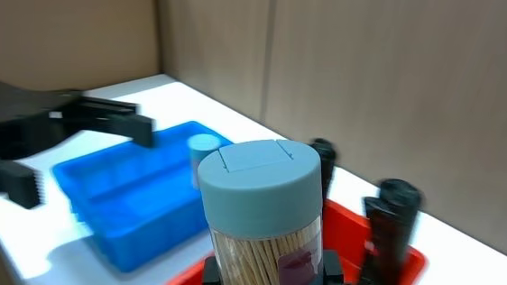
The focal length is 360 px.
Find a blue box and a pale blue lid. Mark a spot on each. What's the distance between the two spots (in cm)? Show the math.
Blue box: pixel (132, 191), depth ≈ 55.4 cm
Pale blue lid: pixel (260, 187), depth ≈ 11.4 cm
Offset in the image plane ≈ 20.9 cm
Depth offset = 55.4 - 11.4 = 44.0 cm
Total distance = √(offset in the image plane² + depth offset²) = √(20.9² + 44.0²) = 48.7 cm
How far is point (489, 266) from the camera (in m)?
0.491
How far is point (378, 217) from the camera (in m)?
0.345
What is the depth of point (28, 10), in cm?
68.6
